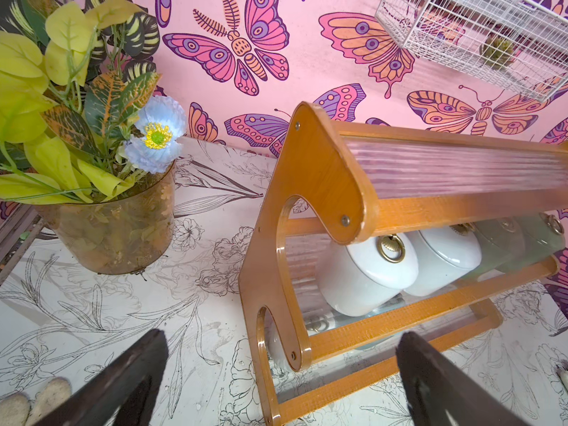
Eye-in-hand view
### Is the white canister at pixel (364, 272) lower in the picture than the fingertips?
No.

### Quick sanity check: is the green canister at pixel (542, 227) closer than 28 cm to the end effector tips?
No.

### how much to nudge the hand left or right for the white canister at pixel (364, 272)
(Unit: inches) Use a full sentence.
The lateral shift required before the jaws line up with the white canister at pixel (364, 272) is 2.6 in right.

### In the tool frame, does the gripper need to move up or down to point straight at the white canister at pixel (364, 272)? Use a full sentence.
To aim directly at the white canister at pixel (364, 272), the end effector must shift, in its own frame, down.

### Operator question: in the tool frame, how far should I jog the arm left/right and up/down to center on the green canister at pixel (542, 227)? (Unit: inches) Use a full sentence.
In the tool frame, pointing the fingers straight at the green canister at pixel (542, 227) calls for a shift of 13.3 in right and 2.8 in down.

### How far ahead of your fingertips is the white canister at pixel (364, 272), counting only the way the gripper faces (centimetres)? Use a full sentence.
Moving straight along its axis, the tool tip reaches the level of the white canister at pixel (364, 272) after 9.2 cm.

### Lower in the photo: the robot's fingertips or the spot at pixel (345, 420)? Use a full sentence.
In the photo, the spot at pixel (345, 420) appears lower than the robot's fingertips.

